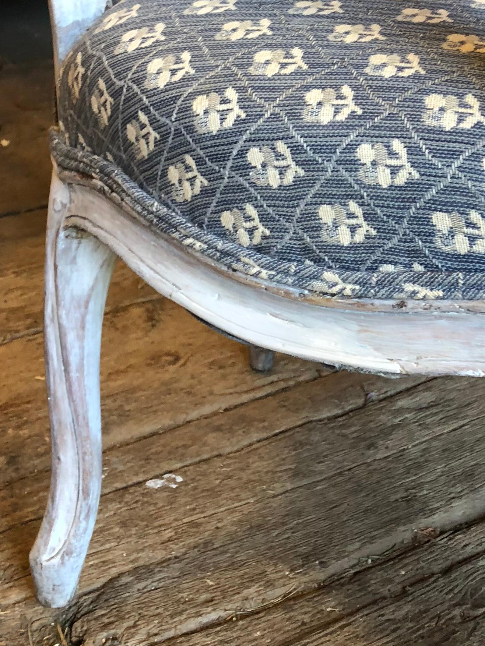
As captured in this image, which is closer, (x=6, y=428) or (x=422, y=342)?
(x=422, y=342)

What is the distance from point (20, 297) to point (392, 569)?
0.69 meters

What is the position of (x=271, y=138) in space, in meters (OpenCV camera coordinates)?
(0.01, -0.09, 0.55)

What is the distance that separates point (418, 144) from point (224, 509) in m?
0.65

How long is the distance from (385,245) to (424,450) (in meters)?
0.68

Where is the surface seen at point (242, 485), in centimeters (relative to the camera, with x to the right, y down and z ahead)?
(0, 16, 113)

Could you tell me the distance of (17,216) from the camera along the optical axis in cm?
173

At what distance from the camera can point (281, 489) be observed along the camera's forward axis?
112cm

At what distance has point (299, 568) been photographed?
1028 mm

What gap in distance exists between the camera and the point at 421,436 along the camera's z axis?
121 centimetres

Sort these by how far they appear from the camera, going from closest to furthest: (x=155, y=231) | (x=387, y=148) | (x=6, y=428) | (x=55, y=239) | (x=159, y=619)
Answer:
(x=387, y=148), (x=155, y=231), (x=55, y=239), (x=159, y=619), (x=6, y=428)

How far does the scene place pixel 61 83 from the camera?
2.42 ft

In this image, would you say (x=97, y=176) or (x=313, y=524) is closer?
(x=97, y=176)

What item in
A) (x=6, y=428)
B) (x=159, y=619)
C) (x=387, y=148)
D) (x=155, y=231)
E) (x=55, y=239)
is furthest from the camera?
(x=6, y=428)

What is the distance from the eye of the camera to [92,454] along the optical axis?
90cm

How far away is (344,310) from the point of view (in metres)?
0.58

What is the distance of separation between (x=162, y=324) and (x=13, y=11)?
5.48 ft

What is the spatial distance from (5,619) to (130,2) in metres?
0.56

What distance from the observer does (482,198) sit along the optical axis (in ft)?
1.65

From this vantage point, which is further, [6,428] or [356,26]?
[6,428]

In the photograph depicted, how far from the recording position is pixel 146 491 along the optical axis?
1127mm

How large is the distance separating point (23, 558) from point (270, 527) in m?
0.23

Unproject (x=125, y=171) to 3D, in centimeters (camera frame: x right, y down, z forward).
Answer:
(-7, -9, 65)
